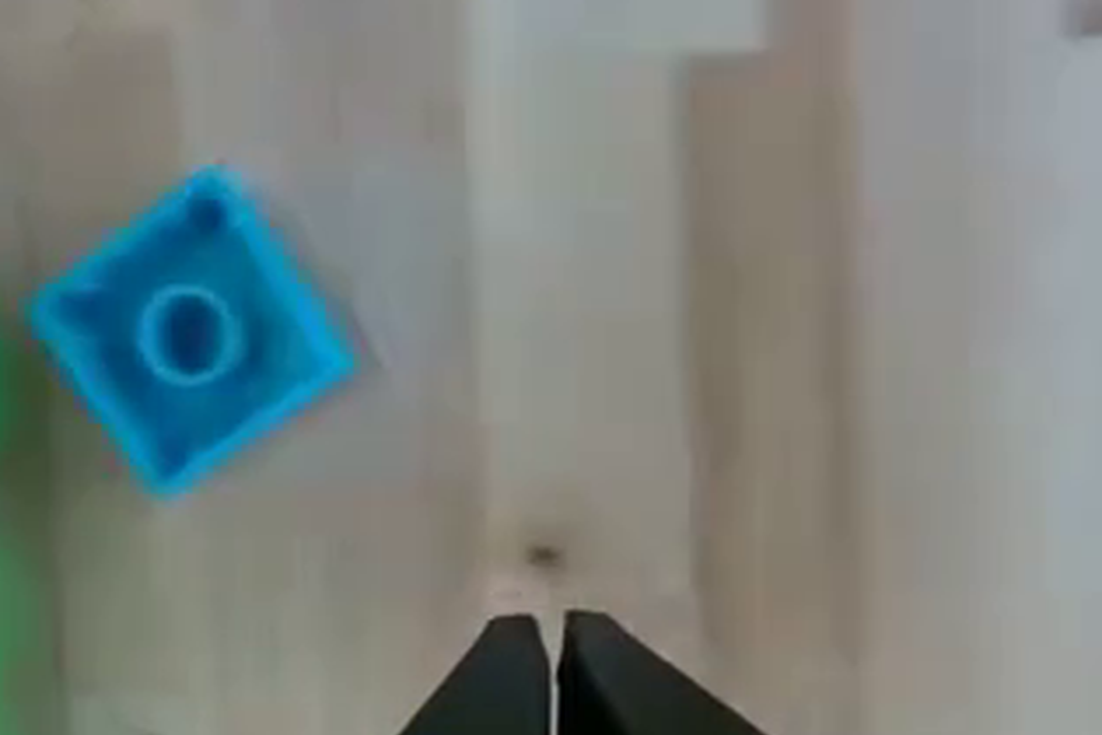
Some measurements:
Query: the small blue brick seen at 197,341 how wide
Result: 3.3 centimetres
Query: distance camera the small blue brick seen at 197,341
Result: 15.5 centimetres
